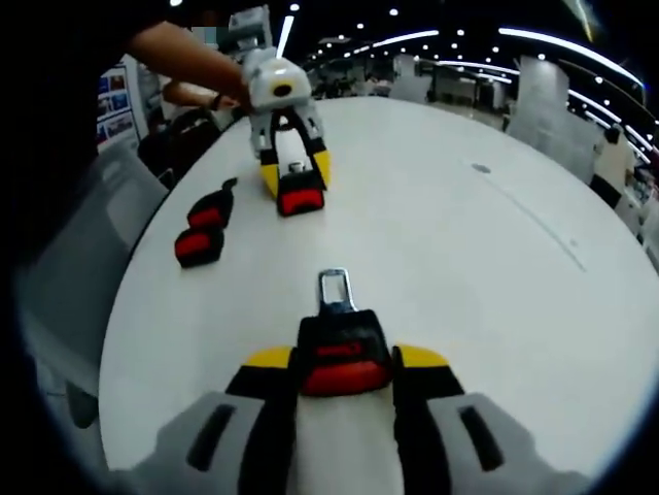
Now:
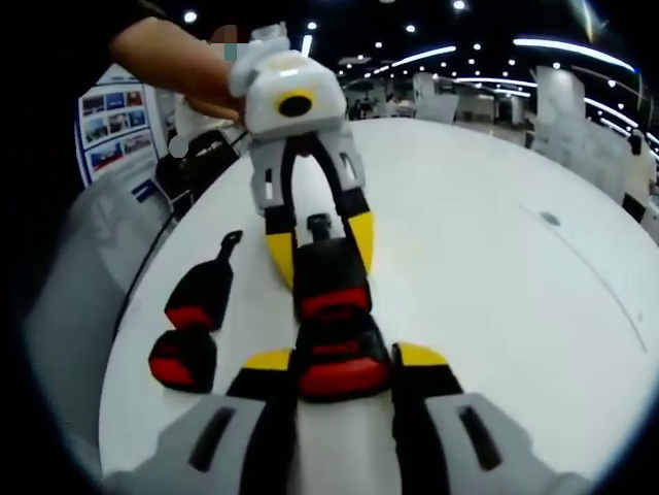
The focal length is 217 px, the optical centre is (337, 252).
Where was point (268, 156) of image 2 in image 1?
[262, 120]
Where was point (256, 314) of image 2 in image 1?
[252, 217]
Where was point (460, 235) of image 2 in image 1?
[396, 173]
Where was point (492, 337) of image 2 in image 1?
[409, 221]
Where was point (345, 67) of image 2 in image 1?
[325, 46]
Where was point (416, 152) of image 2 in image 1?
[379, 124]
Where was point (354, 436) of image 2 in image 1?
[314, 266]
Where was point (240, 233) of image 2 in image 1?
[236, 179]
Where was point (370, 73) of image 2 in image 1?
[350, 53]
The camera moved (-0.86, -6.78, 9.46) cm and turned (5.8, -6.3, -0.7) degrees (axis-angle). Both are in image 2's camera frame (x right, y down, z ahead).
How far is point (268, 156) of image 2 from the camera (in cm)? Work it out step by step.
In image 1: (262, 120)
Lens distortion: too large to triangulate
Depth by eye ≈ 15.5 cm
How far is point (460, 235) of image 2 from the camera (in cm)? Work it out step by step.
In image 1: (396, 173)
Lens distortion: too large to triangulate
Depth by eye ≈ 20.2 cm
